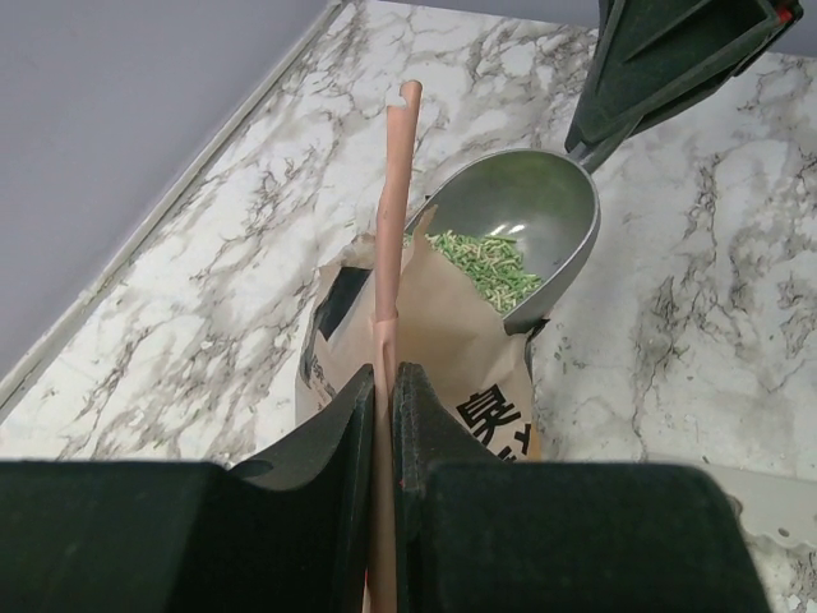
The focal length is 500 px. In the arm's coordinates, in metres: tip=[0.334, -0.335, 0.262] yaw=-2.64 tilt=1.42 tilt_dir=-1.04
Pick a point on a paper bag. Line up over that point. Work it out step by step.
Paper bag: at (452, 335)
Spot straight below the gripper: (388, 375)
Error right in the picture ≈ 0.017 m
Error up in the picture ≈ 0.027 m
Picture right, in the arm's axes = (cos(yaw), sin(yaw)) = (cos(-2.64), sin(-2.64)) = (-0.877, -0.481)
Picture up, in the arm's axes = (-sin(yaw), cos(yaw)) = (0.481, -0.877)
Move = error right * picture right + error up * picture up = 0.017 * (-0.877, -0.481) + 0.027 * (0.481, -0.877) = (-0.002, -0.032) m
Target = tip + move = (0.334, -0.335) + (-0.002, -0.032) = (0.332, -0.367) m
Length of the move = sqrt((-0.002)^2 + (-0.032)^2) = 0.032 m
Lined up before moving (within 0.02 m)? 0.032 >= 0.02, so no
